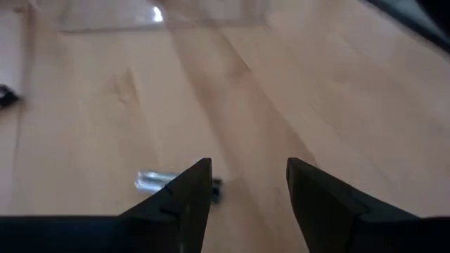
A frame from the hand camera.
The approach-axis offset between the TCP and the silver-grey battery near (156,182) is 1.9 centimeters.
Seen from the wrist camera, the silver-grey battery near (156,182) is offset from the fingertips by 5.2 centimeters to the left.
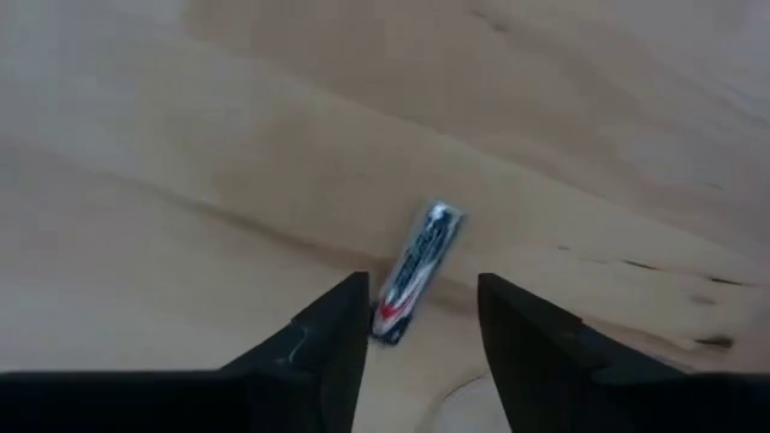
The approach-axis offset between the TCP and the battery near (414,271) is 2.4 centimeters.
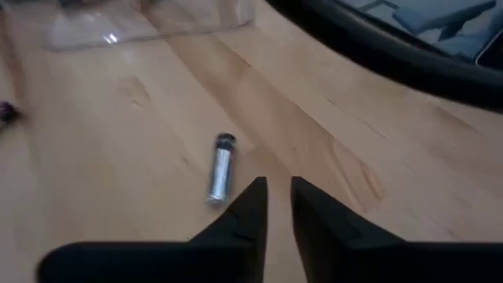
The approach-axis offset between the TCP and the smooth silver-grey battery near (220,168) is 5.0 centimeters.
